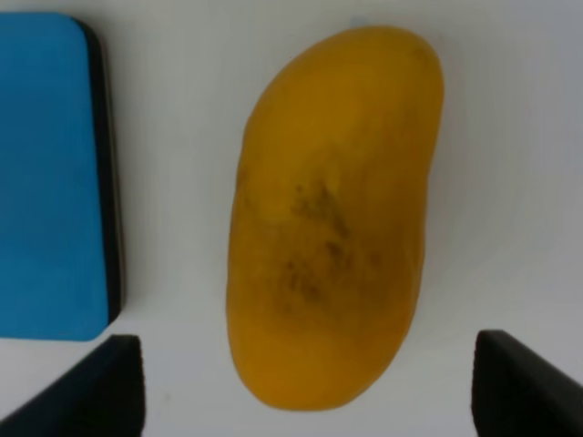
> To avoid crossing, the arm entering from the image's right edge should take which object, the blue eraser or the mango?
The mango.
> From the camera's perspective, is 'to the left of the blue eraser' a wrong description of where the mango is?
Yes.
